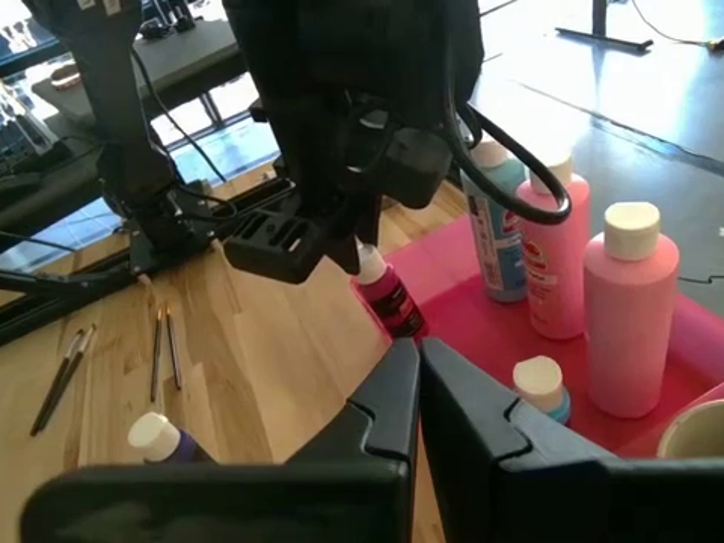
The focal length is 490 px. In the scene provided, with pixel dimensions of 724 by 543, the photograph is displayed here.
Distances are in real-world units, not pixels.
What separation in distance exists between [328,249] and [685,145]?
84.80 inches

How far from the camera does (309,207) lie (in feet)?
0.987

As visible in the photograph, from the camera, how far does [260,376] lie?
47.9 centimetres

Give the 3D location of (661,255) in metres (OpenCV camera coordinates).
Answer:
(0.161, -0.009, 0.257)

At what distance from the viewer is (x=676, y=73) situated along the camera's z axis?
234.9 centimetres

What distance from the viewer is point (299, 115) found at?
26.4 cm

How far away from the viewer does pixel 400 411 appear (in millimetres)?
70

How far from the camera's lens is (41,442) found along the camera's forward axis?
50.0 cm

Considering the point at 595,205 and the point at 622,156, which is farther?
the point at 622,156

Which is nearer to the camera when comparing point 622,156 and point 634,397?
point 634,397

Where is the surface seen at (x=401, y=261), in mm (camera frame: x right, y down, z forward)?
(42, -10, 508)

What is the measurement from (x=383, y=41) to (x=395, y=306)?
23.8cm

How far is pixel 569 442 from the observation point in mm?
60

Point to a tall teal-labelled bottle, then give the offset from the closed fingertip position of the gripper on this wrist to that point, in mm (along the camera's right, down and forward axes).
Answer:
[498,227], offset (96, -54, 284)

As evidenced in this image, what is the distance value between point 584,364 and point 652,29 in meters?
3.187

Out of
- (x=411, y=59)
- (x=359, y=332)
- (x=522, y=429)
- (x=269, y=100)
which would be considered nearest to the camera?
(x=522, y=429)

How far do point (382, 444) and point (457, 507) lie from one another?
23 mm

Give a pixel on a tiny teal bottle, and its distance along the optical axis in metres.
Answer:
(540, 386), 0.267 metres

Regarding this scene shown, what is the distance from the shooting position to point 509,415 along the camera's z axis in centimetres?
6.8
